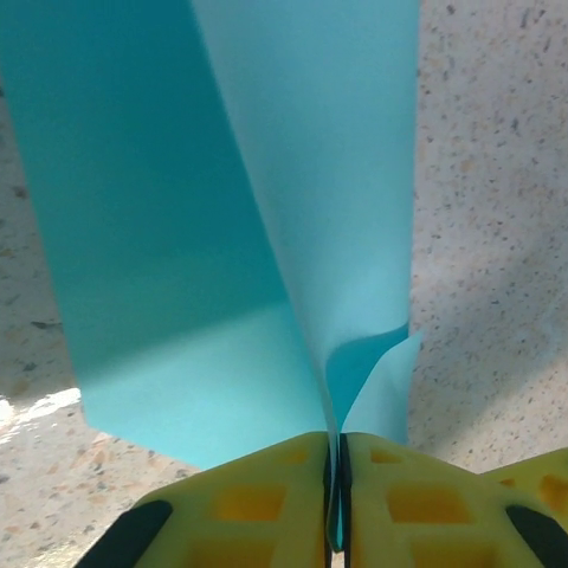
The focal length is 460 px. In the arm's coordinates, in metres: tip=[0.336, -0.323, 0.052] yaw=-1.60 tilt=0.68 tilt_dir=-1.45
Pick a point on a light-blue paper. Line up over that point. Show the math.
Light-blue paper: pixel (192, 236)
Going straight down, the gripper lands at: (247, 370)
Error right in the image ≈ -0.010 m
Error up in the image ≈ 0.038 m
Image right, in the arm's axes = (cos(yaw), sin(yaw)) = (cos(-1.60), sin(-1.60)) = (-0.029, -1.000)
Image up, in the arm's axes = (-sin(yaw), cos(yaw)) = (1.000, -0.029)
Move = error right · image right + error up · image up = -0.010 · (-0.029, -1.000) + 0.038 · (1.000, -0.029) = (0.038, 0.009) m
Target = tip + move = (0.336, -0.323) + (0.038, 0.009) = (0.374, -0.314) m
Distance to move = √(0.038² + 0.009²) = 0.039 m
Lined up already (within 0.02 m)? 0.039 ≥ 0.02, so no
